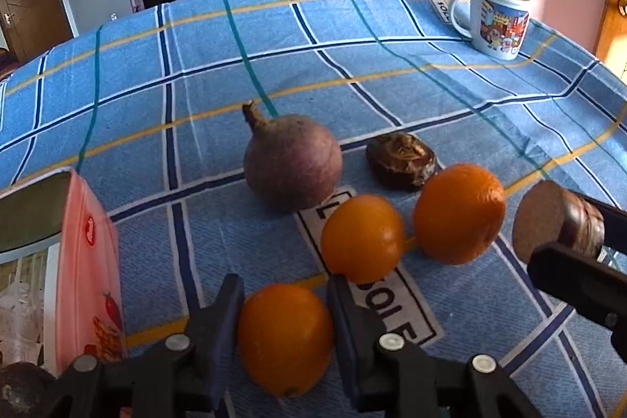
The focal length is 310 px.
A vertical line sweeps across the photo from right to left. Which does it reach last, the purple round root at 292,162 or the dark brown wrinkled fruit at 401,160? the purple round root
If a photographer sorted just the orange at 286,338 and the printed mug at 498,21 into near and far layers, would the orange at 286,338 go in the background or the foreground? the foreground
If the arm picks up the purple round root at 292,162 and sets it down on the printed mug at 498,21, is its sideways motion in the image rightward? yes
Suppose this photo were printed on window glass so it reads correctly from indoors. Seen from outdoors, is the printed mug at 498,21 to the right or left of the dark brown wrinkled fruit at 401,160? left
